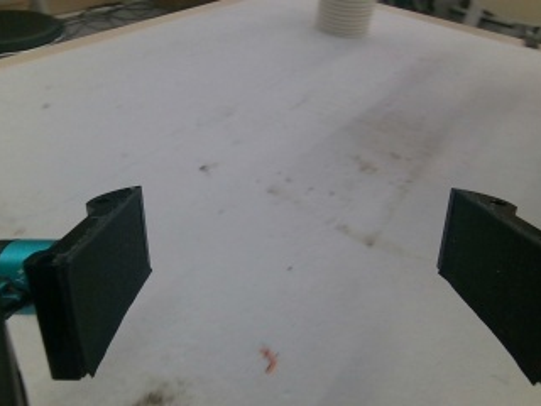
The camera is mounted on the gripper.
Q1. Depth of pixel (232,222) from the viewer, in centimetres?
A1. 22.0 centimetres

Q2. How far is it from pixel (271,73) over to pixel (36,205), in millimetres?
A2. 258 millimetres

